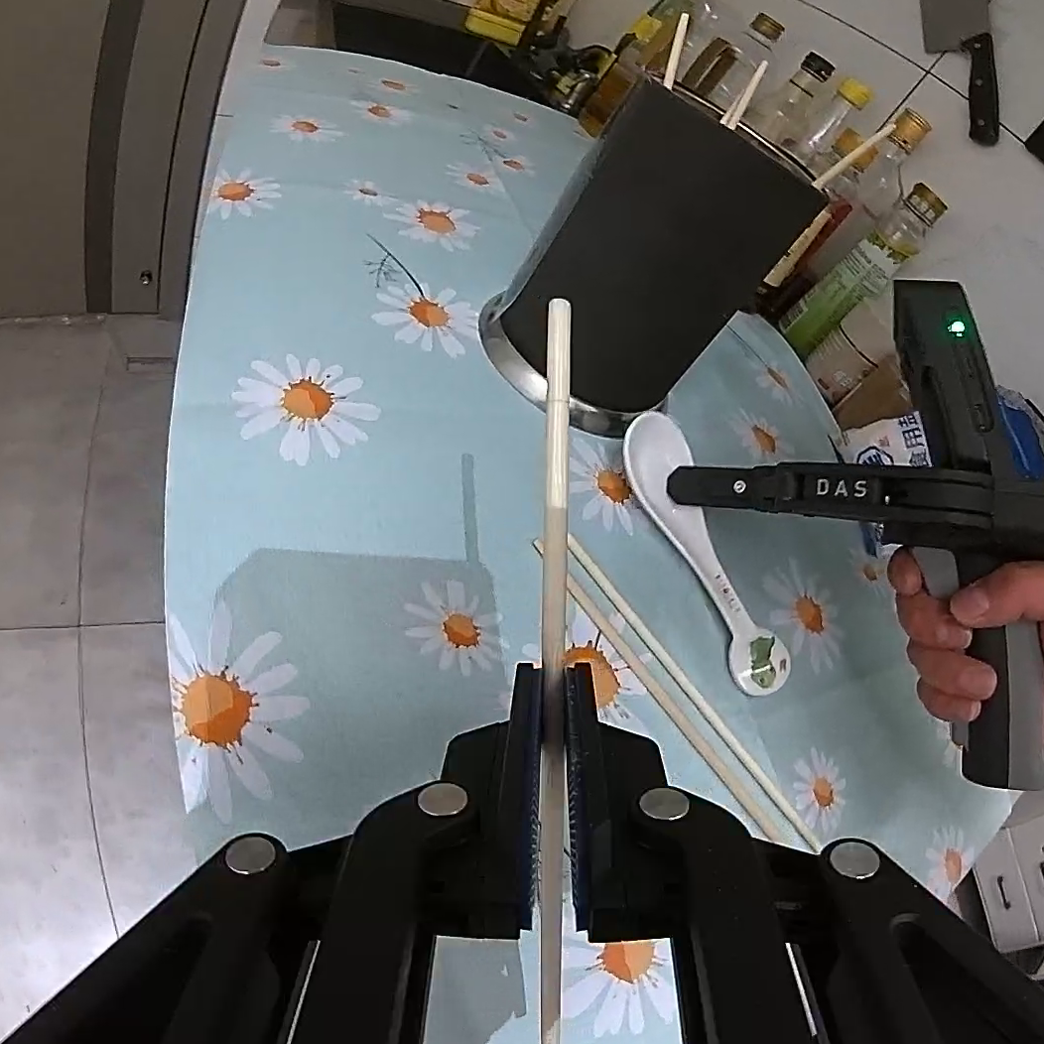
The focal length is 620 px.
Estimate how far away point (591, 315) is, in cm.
27.6
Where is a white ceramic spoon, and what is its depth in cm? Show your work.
Position in the image: (655, 447)
Edges: (636, 418), (769, 694)
Size in pixels = √((769 - 636)² + (694 - 418)²) = 306 px
Real size ≈ 14.5 cm
Depth = focal length · real size / size in pixels = 620 · 14.5 / 306 = 29.4 cm
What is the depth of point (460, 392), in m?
0.288
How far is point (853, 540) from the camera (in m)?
0.394
